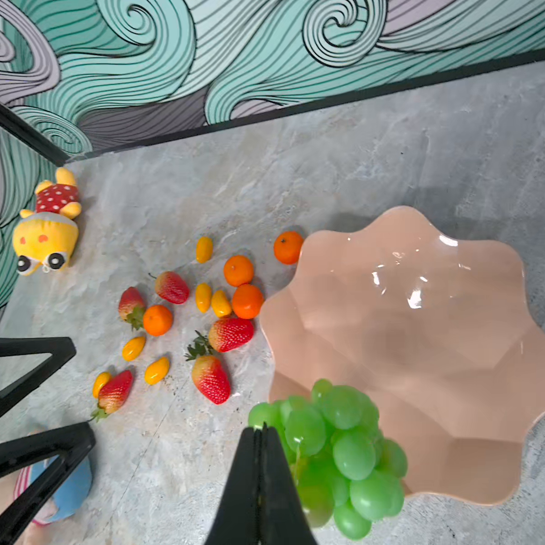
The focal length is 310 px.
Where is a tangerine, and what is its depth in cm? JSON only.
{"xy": [246, 301], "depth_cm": 39.2}
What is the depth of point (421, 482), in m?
0.246
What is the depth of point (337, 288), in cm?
36.4
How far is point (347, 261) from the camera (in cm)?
35.4
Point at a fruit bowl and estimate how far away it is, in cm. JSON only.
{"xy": [401, 316], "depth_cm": 34.2}
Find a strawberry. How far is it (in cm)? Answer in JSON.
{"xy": [113, 392], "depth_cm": 42.0}
